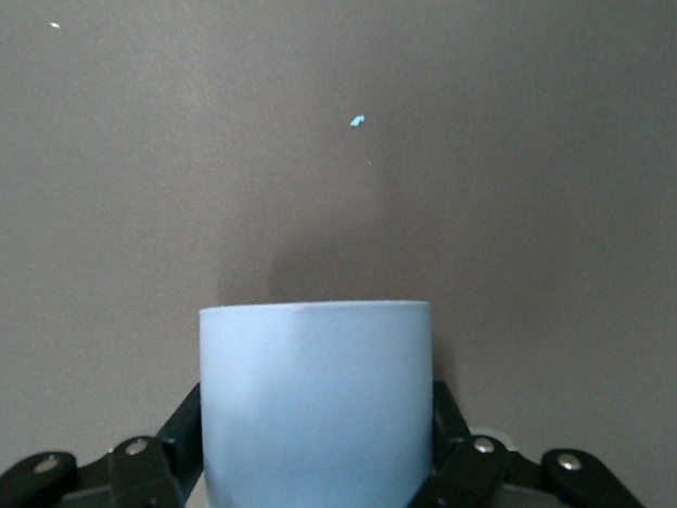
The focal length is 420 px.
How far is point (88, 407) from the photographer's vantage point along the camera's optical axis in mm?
181

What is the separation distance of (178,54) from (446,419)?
19.5 centimetres

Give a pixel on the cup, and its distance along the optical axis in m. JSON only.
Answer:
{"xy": [317, 399], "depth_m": 0.103}

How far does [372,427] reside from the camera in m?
0.10

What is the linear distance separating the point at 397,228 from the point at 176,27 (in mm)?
143

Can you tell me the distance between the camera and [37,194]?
191 mm

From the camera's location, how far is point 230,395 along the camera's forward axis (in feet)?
0.36

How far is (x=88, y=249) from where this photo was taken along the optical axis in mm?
189

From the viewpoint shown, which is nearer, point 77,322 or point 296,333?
point 296,333

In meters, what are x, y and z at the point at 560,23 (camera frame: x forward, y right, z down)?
(0.202, 0.108, -0.113)

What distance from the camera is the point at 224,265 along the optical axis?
18.9 cm

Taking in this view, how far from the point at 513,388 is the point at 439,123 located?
12.5cm

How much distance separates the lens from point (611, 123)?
7.78 inches

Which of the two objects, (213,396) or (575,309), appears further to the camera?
(575,309)

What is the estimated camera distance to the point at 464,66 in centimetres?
20.0

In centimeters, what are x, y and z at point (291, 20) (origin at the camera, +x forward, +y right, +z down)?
(20.1, -2.3, -11.3)

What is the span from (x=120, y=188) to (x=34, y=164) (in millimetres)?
42
